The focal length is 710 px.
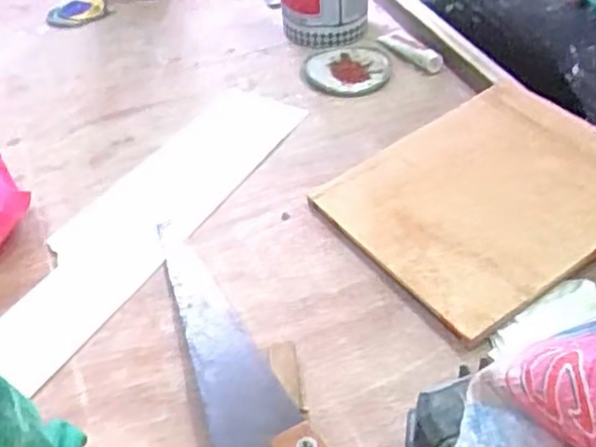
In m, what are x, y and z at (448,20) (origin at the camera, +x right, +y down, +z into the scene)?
(0.289, -0.390, 1.349)

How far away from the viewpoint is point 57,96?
4.102ft

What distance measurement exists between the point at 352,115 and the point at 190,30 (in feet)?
1.444

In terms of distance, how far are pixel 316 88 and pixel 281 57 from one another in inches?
5.66

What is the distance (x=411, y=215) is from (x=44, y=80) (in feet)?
2.427

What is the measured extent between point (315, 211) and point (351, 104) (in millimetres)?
294

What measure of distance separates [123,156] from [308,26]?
1.504ft

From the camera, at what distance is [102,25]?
142.7 centimetres

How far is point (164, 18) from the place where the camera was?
57.36 inches

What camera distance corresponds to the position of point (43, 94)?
1.255 meters

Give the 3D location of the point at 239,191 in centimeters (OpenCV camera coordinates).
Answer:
(-8.5, -4.6, 102.5)

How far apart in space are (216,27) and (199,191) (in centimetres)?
52.9

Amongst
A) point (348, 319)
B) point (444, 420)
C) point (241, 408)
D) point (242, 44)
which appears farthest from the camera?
point (242, 44)

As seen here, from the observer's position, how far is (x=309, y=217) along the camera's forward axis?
97.1 centimetres

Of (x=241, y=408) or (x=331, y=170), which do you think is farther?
(x=331, y=170)

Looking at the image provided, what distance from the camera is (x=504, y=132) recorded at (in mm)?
1015

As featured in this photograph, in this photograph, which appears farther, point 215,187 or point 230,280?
point 215,187

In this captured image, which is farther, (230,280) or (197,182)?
(197,182)

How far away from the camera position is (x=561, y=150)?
97.8 centimetres

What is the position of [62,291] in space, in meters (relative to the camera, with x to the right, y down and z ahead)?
(-0.297, 0.086, 0.902)

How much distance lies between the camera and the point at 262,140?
1.103m

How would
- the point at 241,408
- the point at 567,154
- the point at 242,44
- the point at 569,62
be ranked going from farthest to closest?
1. the point at 242,44
2. the point at 569,62
3. the point at 567,154
4. the point at 241,408

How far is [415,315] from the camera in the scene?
82.8 cm
